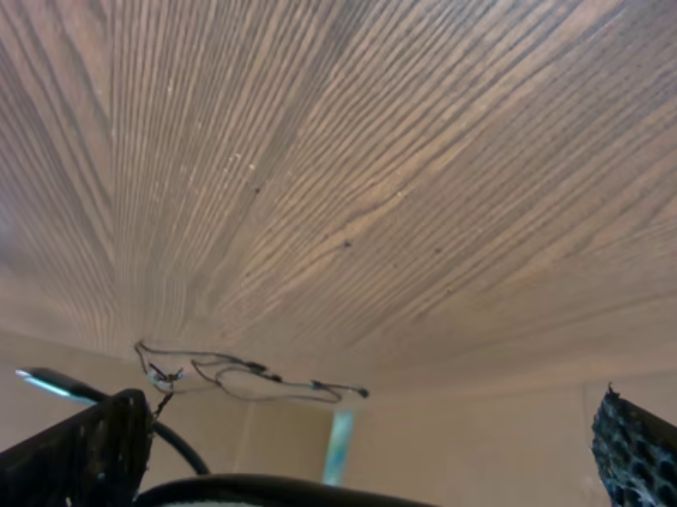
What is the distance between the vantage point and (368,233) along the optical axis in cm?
31.6

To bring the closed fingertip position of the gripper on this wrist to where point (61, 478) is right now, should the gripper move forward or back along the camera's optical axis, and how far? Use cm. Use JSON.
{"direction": "back", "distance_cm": 2.1}

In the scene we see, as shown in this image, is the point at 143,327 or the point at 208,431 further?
the point at 208,431

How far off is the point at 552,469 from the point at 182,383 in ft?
2.64

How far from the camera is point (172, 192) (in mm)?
320

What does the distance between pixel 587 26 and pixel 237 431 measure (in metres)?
1.09

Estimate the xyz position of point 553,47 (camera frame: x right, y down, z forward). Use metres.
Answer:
(0.080, -0.077, 0.163)

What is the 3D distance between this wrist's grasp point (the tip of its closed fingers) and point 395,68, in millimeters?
145

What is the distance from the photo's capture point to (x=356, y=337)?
0.54m

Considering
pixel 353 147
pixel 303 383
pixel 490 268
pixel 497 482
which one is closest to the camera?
pixel 353 147

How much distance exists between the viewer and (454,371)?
0.59 meters

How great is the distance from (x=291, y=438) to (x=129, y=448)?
1.10 metres

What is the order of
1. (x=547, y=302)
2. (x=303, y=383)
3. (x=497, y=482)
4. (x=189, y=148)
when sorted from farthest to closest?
(x=303, y=383) > (x=497, y=482) > (x=547, y=302) > (x=189, y=148)

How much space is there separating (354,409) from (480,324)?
26.37 inches

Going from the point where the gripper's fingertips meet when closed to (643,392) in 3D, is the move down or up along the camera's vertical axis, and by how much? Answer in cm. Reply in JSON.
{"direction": "down", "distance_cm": 11.6}

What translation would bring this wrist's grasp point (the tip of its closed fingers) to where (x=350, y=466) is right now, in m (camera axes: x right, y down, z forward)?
(0.021, 0.438, 0.915)

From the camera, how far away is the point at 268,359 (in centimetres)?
73.8

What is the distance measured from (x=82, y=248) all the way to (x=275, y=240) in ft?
0.71

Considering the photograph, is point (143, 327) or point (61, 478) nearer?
point (61, 478)

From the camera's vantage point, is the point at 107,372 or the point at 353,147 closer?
the point at 353,147

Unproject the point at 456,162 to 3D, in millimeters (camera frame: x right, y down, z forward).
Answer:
(61, -47, 231)

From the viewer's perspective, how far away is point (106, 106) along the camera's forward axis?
25.2 centimetres

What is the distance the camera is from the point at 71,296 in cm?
62.4

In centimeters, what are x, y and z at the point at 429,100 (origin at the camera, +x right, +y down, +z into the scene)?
(4.0, -6.7, 19.9)

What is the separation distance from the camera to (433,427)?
0.78 meters

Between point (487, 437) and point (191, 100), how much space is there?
61.8cm

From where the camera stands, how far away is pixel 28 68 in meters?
0.24
